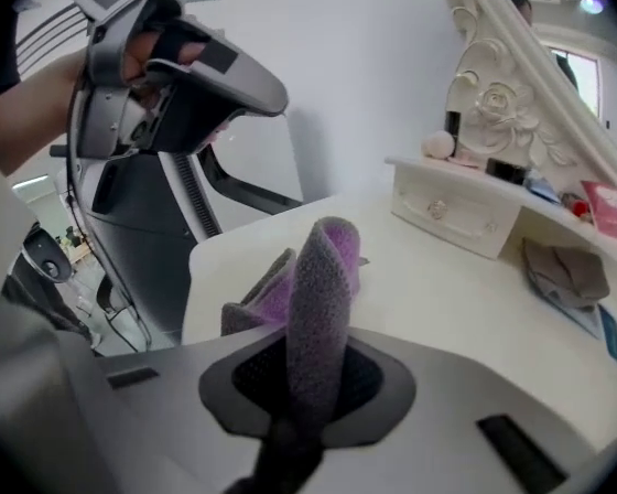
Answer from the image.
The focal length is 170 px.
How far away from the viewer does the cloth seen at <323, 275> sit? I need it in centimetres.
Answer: 7.0
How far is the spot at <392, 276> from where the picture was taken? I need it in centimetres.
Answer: 15.9
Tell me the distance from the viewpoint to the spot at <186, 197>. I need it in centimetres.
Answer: 33.0
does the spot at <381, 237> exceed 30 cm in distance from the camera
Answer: no
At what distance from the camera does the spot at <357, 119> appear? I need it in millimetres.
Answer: 377
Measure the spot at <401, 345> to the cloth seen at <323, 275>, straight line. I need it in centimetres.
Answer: 5.5
